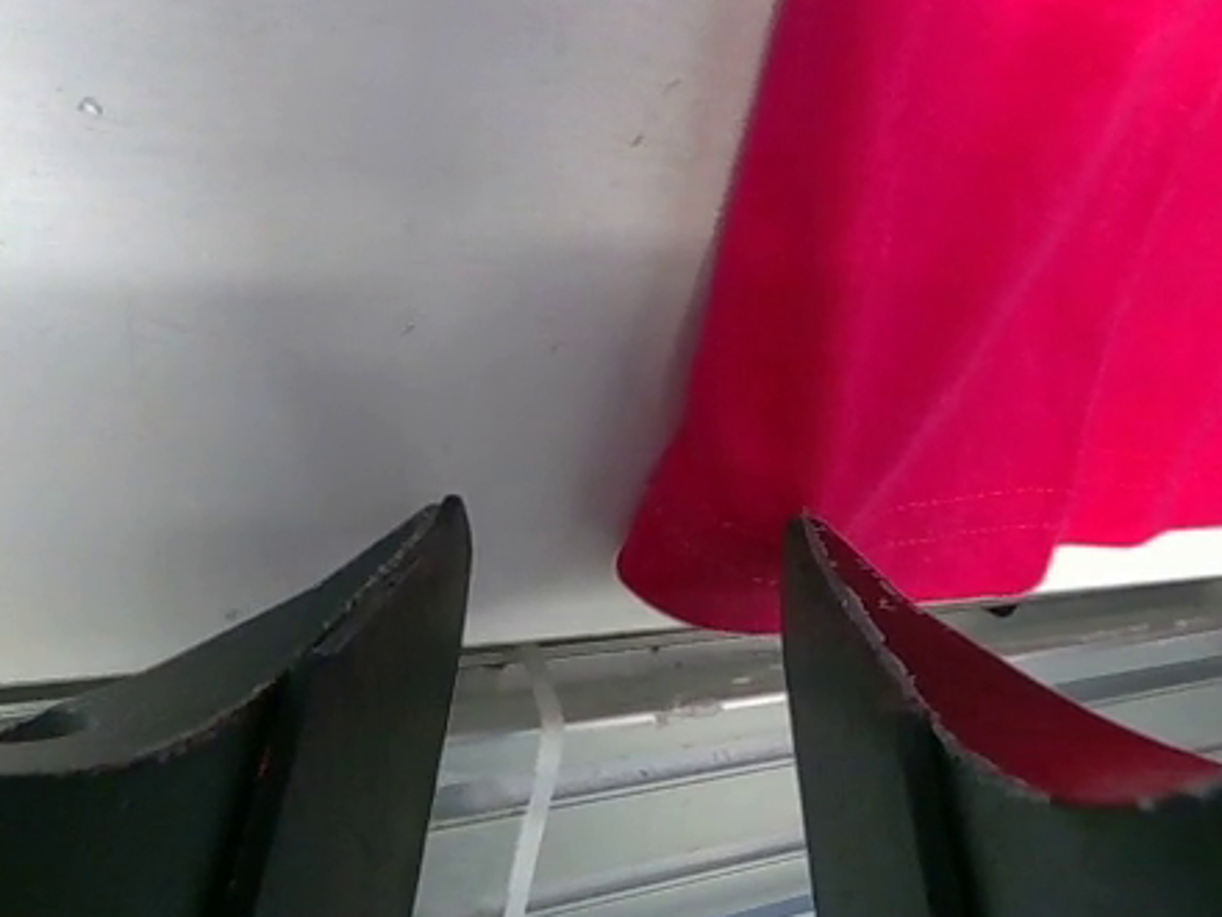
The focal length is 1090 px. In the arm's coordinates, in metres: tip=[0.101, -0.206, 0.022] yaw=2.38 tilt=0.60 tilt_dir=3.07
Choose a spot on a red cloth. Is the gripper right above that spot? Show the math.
Red cloth: at (1142, 218)
Going straight down, the gripper lands at: (575, 475)
Offset right in the image ~ 0.105 m
Offset up in the image ~ 0.025 m
Image right, in the arm's axes = (cos(yaw), sin(yaw)) = (cos(2.38), sin(2.38)) = (-0.724, 0.690)
Image up, in the arm's axes = (-sin(yaw), cos(yaw)) = (-0.690, -0.724)
Move = offset right * image right + offset up * image up = 0.105 * (-0.724, 0.690) + 0.025 * (-0.690, -0.724) = (-0.093, 0.054) m
Target = tip + move = (0.101, -0.206) + (-0.093, 0.054) = (0.008, -0.152) m
Length of the move = sqrt((-0.093)**2 + 0.054**2) = 0.108 m
Lined up (within 0.02 m)? 0.108 >= 0.02, so no
